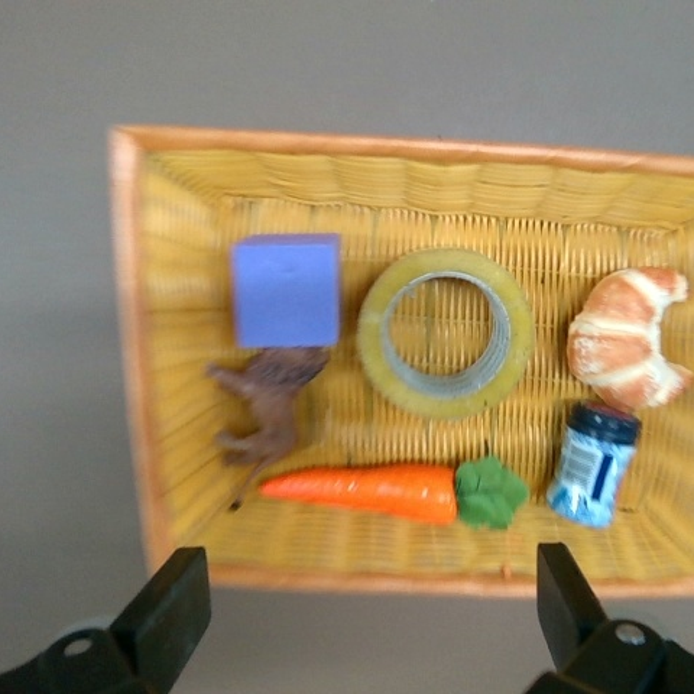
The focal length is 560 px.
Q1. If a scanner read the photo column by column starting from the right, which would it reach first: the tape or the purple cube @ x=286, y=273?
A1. the tape

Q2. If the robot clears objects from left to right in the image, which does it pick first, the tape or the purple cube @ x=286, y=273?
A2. the purple cube

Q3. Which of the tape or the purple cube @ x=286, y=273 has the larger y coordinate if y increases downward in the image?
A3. the tape

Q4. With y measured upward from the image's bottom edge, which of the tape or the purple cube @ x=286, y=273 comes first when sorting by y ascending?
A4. the tape

